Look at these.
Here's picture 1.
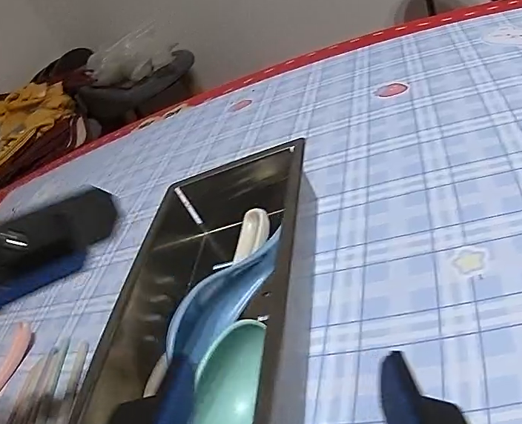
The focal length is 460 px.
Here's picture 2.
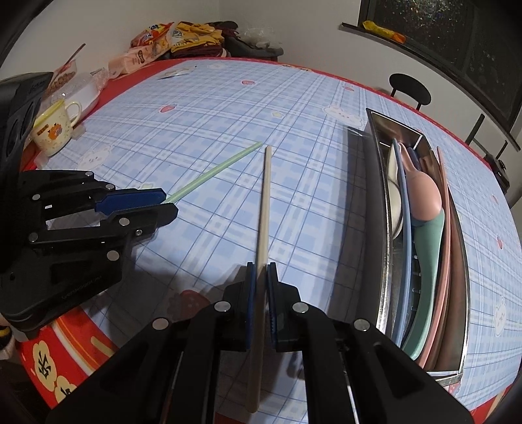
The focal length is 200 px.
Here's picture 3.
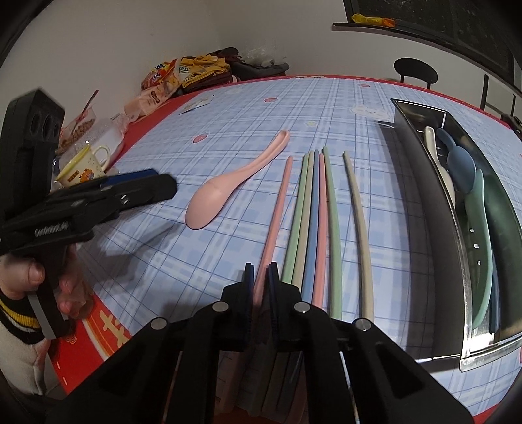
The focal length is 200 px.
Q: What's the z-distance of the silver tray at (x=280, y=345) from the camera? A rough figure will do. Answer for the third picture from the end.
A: It's roughly 6 inches from the lens.
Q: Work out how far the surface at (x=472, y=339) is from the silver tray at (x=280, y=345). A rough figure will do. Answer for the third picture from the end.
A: Around 3 inches.
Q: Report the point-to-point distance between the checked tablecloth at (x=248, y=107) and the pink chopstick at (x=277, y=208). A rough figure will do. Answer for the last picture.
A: Somewhere around 11 inches.
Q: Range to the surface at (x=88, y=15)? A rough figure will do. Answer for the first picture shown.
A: It's roughly 50 inches from the lens.
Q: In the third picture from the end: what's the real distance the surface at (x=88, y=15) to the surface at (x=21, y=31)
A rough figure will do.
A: About 9 inches apart.
